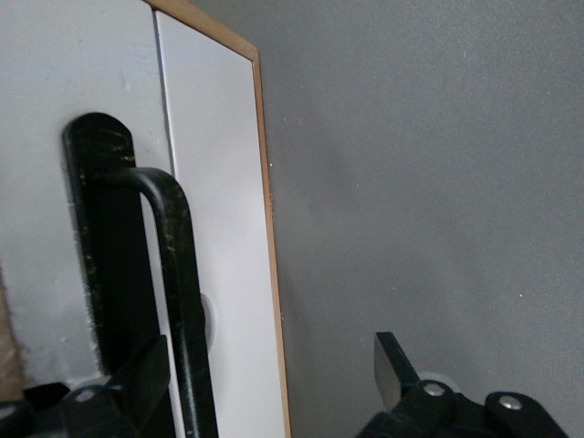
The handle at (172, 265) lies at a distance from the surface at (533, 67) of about 23.5 centimetres.
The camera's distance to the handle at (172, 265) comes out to 12.4 centimetres.
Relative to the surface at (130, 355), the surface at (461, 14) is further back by 7.9 centimetres.
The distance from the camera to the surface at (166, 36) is 16.9 centimetres.
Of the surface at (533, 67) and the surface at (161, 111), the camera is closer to the surface at (161, 111).
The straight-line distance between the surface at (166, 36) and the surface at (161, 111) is 3.7 centimetres.
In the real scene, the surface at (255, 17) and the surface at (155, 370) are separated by 24.8 centimetres, point to point.
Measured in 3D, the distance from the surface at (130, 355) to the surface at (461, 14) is 26.4 centimetres.
